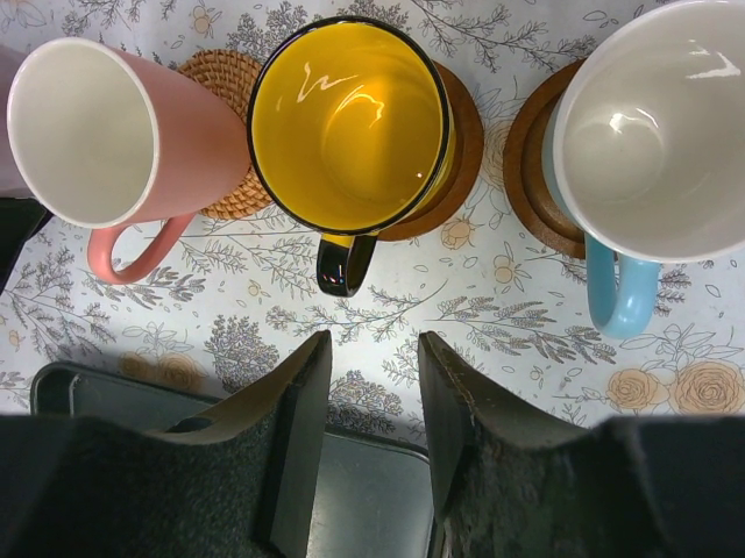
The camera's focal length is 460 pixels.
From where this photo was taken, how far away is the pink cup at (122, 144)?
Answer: ~9.9 in
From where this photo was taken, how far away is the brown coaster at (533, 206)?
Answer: ~10.1 in
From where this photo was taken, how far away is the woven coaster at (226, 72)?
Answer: ~11.3 in
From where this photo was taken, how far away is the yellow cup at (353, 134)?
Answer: ~10.6 in
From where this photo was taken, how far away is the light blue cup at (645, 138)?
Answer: ~9.2 in
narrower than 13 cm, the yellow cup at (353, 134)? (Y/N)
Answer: Y
